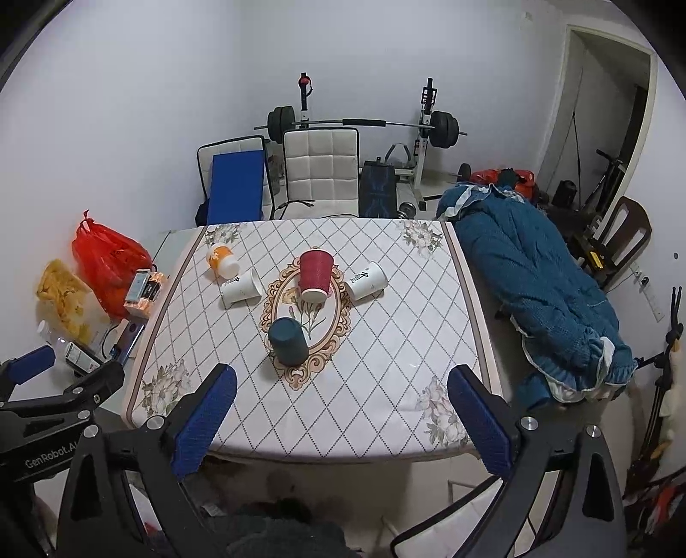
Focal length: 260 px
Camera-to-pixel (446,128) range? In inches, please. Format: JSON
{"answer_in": 65.8}
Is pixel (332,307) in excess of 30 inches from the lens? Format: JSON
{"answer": false}
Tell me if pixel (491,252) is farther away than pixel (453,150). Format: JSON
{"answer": false}
